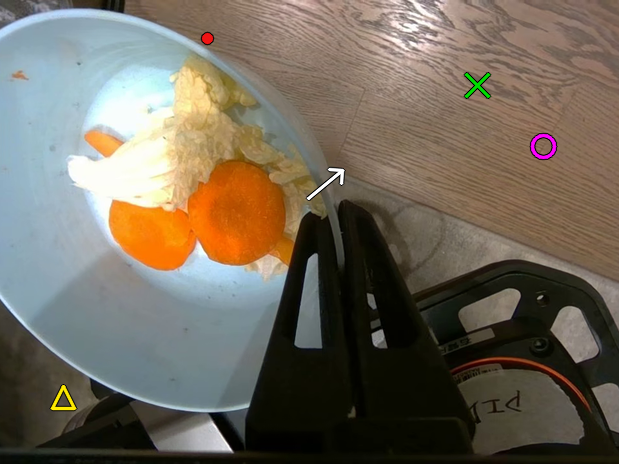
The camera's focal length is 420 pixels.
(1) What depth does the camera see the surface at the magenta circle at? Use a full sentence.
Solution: The surface at the magenta circle lies at roughly 0.699 m from the camera.
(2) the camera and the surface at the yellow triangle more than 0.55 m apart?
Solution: Yes
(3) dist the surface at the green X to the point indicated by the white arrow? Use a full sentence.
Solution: Measured point to point, the surface at the green X and the point indicated by the white arrow are 0.259 m apart.
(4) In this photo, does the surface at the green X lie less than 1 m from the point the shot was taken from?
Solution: Yes
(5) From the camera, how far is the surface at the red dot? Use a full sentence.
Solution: From the viewpoint of this photo, the surface at the red dot is 0.692 m away.
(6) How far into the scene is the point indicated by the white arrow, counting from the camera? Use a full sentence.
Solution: In this image, the depth of the point indicated by the white arrow is roughly 0.746 m.
